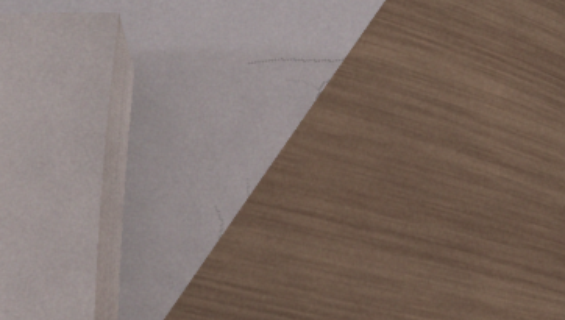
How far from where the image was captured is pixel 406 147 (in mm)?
172

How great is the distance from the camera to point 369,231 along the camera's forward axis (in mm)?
164

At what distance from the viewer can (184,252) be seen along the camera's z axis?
0.153m

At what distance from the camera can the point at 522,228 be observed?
174mm

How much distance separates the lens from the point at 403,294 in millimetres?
162

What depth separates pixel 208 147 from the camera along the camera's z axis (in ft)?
0.526
